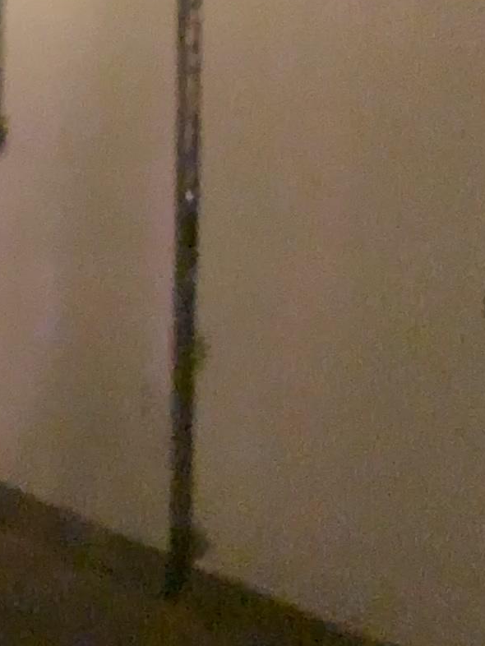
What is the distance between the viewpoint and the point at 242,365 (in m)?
4.63

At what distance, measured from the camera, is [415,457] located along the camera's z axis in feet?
12.9

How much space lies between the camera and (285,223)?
443 cm

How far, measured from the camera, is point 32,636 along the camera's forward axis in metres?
4.53

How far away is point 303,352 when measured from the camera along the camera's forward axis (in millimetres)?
4340

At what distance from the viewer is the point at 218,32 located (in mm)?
4769

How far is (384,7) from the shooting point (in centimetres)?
406

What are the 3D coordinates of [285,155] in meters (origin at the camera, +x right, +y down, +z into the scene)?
(0.14, -0.56, 4.43)

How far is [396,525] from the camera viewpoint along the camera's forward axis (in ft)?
13.0

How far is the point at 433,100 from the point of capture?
12.8 feet
